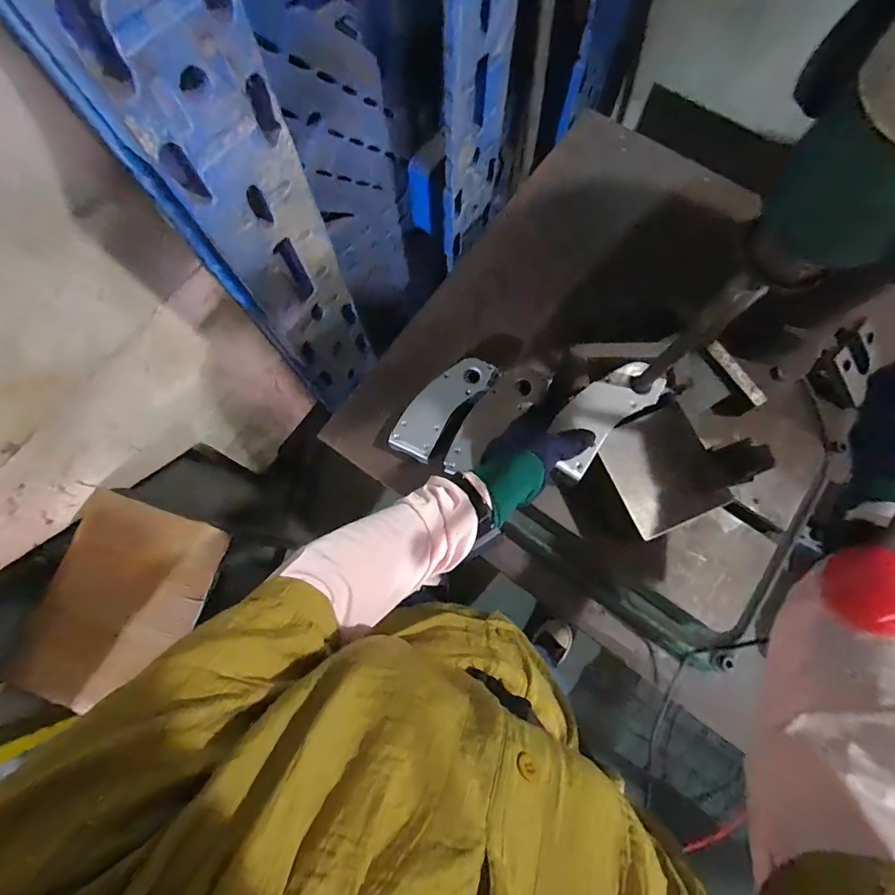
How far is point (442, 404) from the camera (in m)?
0.63
